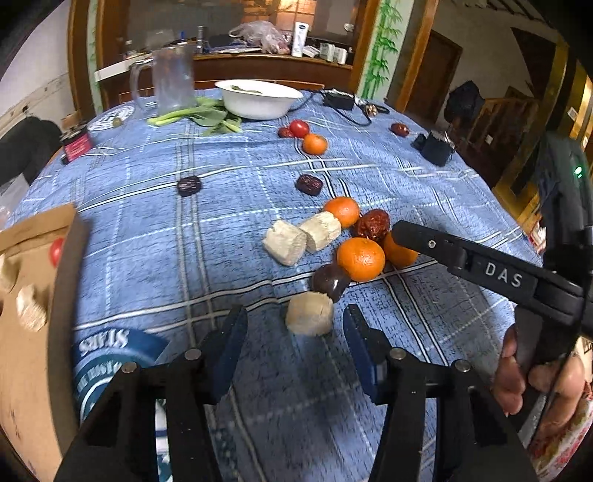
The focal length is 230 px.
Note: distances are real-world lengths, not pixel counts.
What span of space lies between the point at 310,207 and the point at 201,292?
12.7cm

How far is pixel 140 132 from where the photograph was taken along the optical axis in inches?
11.35

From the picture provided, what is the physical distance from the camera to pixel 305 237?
0.551 feet

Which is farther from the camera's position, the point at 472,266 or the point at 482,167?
the point at 482,167

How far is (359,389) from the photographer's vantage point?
122mm

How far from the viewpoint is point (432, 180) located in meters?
0.31

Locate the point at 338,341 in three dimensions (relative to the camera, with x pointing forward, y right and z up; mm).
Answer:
(143, 29, -62)

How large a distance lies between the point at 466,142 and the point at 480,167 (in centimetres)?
42.6

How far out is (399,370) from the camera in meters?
0.07

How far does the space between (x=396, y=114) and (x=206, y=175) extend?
0.58 meters

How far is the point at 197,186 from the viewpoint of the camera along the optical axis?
0.21 metres

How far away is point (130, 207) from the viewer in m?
0.19

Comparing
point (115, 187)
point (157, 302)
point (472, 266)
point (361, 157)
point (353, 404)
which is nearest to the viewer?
point (472, 266)

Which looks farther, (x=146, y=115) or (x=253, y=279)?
(x=146, y=115)

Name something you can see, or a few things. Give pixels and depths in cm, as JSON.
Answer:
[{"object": "pale cut chunk", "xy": [309, 313], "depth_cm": 13.0}, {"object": "desk", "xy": [148, 230], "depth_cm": 17.3}]

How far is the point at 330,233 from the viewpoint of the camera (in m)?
0.18

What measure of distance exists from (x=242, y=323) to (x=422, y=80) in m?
4.78

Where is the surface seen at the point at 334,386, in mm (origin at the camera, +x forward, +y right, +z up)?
(123, 24, -85)
